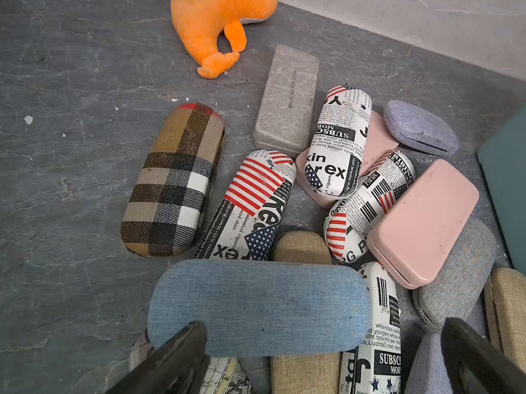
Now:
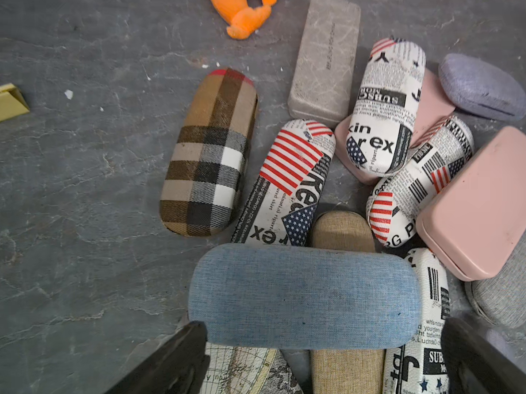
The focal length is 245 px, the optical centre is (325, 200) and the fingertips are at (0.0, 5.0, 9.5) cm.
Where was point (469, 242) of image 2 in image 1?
[410, 253]
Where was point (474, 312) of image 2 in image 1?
[422, 320]
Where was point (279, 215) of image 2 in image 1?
[242, 234]
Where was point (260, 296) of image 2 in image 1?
[221, 306]
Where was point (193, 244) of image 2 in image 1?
[154, 265]
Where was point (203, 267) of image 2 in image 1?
[165, 281]
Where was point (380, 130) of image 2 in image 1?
[333, 159]
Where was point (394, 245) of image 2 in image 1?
[349, 261]
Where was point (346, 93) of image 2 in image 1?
[306, 128]
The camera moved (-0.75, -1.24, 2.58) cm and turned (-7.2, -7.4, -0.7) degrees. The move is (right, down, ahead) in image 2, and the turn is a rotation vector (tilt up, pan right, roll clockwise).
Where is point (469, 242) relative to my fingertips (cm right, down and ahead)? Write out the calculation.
Same point in image 1: (410, 253)
Lens distortion: small
With the camera's turn undone = (410, 253) rotated by (7.2, 7.4, 0.7) degrees = (445, 225)
Shift in x = 445 - 469 = -24 px
Pixels from centre = 445 - 325 = 120 px
Depth = (focal length * move right - pixels from centre * move ahead) / shift = (245 * (-0.75) - 120 * 2.58) / (-24) = (-183.75 - 309.6) / (-24) = -493.35 / (-24) = 20.6 cm
Right of the camera ~ 12.1 cm
Down from the camera ~ 3.3 cm
Offset = (right, down, depth) - fingertips = (12.1, 3.3, 20.6) - (0.0, 5.0, 9.5) = (12.1, -1.7, 11.1) cm
Between the fingers? no
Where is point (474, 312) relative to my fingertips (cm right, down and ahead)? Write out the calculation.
Same point in image 1: (422, 320)
Lens distortion: small
With the camera's turn undone = (422, 320) rotated by (7.2, 7.4, 0.7) degrees = (453, 291)
Shift in x = 453 - 474 = -21 px
Pixels from centre = 453 - 325 = 128 px
Depth = (focal length * move right - pixels from centre * move ahead) / shift = (245 * (-0.75) - 128 * 2.58) / (-21) = (-183.75 - 330.24) / (-21) = -513.99 / (-21) = 24.5 cm
Right of the camera ~ 14.9 cm
Down from the camera ~ 10.5 cm
Offset = (right, down, depth) - fingertips = (14.9, 10.5, 24.5) - (0.0, 5.0, 9.5) = (14.9, 5.5, 15.0) cm
Between the fingers? no
